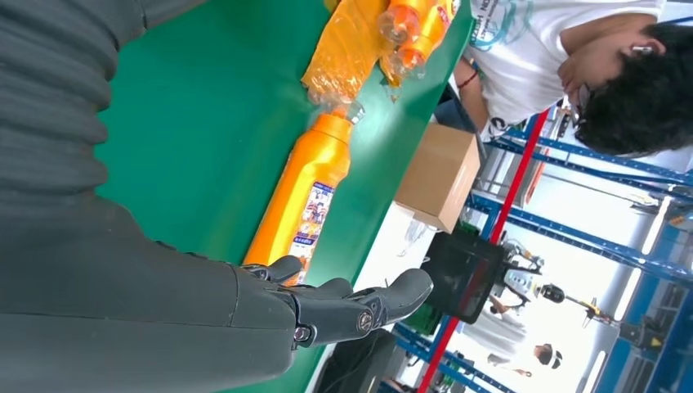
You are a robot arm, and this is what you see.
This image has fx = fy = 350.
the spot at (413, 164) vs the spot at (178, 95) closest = the spot at (178, 95)
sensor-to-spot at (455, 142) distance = 766 millimetres
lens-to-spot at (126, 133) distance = 283 millimetres
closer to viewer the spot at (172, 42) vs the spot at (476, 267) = the spot at (172, 42)
